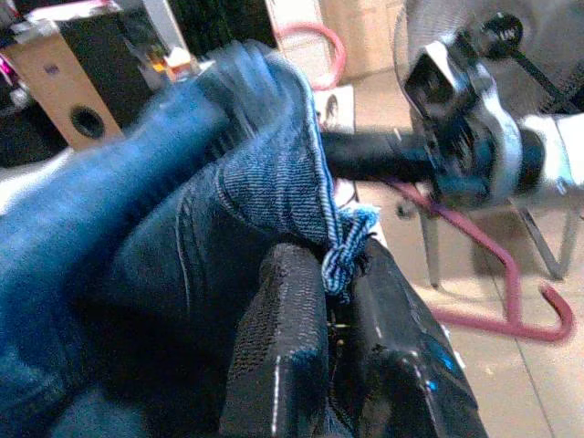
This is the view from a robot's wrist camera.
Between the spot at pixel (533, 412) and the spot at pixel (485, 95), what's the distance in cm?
93.7 centimeters.
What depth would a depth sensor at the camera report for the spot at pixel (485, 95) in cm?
22.4 centimeters.
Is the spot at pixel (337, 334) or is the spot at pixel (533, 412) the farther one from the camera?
The spot at pixel (533, 412).
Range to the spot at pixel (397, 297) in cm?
6.8 centimeters.
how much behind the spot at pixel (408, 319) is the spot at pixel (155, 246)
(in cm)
7.4 centimeters.
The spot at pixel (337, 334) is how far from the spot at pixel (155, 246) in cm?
8.9 centimeters.
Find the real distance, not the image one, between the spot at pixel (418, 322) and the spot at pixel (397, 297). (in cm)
0.6 centimeters.
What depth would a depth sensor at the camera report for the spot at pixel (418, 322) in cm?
6.4 centimeters.
